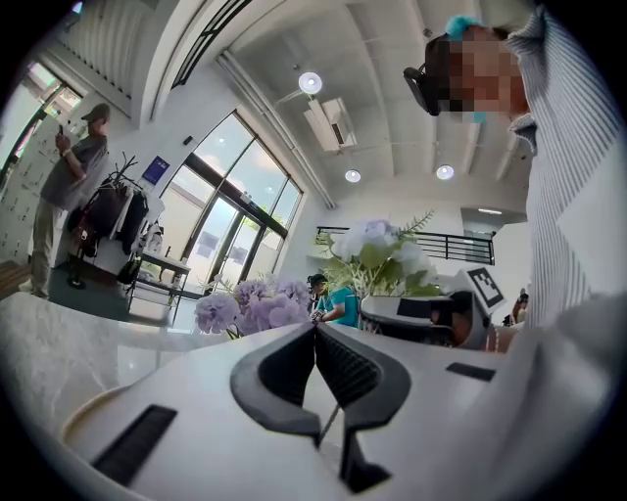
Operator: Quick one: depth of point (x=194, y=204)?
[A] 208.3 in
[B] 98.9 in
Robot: [B]
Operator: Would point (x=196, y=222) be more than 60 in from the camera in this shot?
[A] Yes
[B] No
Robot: [A]
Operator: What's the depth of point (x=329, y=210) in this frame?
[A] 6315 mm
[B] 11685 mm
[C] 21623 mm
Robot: [A]
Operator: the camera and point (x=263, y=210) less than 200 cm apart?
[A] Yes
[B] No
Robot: [B]
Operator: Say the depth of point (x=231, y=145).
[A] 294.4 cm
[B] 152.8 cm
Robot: [A]
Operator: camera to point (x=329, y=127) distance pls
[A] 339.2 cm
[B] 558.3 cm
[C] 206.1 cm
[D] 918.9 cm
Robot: [A]
